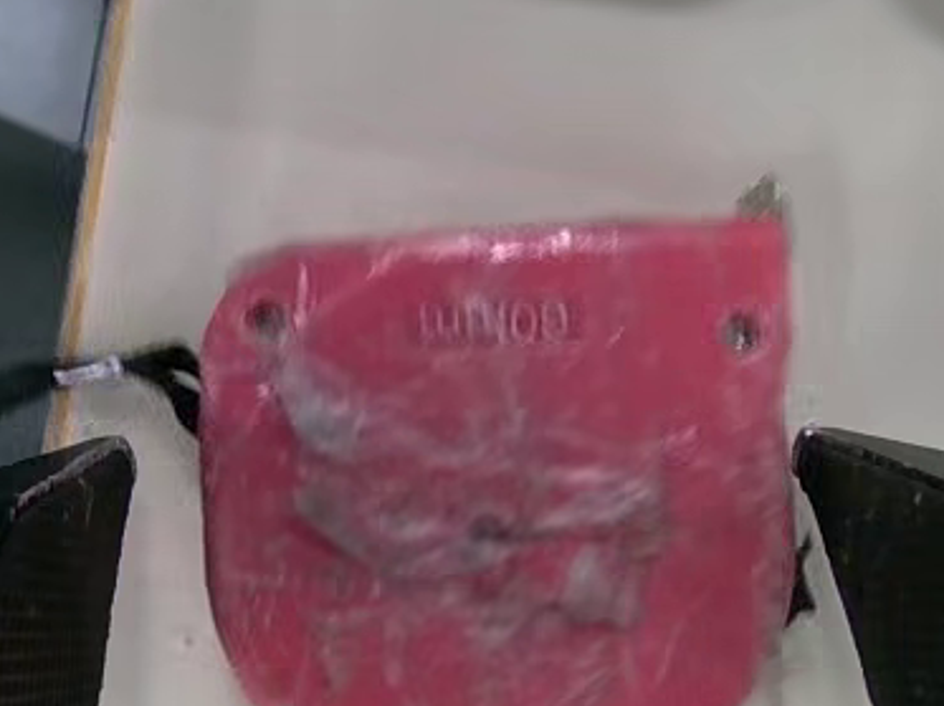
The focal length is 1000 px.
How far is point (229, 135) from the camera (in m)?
0.112
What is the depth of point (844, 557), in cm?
9.4
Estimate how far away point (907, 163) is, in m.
0.108
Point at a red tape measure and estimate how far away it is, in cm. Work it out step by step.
Pixel: (507, 497)
Edge pixels: (207, 531), (788, 511)
Apparent size = √((788 − 207)² + (531 − 511)²) = 581 px
Physical size ≈ 5.3 cm
Depth = focal length × physical size / apparent size = 1000 × 5.3 / 581 = 9.1 cm
